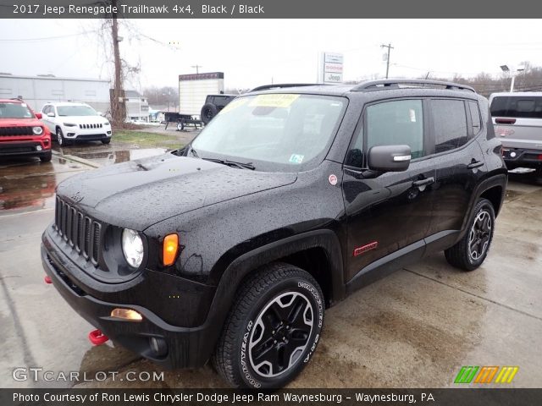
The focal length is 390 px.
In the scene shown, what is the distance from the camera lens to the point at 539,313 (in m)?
3.51

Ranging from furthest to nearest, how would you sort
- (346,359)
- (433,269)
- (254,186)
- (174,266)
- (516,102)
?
(516,102) → (433,269) → (346,359) → (254,186) → (174,266)

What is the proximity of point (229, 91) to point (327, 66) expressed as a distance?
1666cm

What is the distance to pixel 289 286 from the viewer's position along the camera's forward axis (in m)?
2.35

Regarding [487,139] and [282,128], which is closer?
[282,128]

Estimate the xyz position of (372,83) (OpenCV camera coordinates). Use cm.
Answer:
(80, -95, 314)

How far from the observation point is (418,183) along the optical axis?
3.18 m

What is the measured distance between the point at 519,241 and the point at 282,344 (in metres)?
4.44

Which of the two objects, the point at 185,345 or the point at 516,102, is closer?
the point at 185,345

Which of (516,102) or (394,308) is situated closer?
(394,308)

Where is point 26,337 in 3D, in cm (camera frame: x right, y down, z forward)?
(-184, 101, 297)

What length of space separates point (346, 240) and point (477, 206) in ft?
7.20

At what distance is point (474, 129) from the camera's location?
4027 mm

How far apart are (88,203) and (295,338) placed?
1.53 metres

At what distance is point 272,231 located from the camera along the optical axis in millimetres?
2232

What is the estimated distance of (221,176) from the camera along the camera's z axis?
102 inches

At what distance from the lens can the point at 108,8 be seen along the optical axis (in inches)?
892

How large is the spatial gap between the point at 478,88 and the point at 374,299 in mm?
48413

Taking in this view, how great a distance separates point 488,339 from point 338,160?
1.90 m

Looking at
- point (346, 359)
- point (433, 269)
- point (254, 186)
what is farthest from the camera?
point (433, 269)

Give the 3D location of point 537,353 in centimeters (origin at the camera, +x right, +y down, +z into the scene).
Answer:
(198, 112, 293)

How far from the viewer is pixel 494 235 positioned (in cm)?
564

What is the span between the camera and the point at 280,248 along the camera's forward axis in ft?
7.48
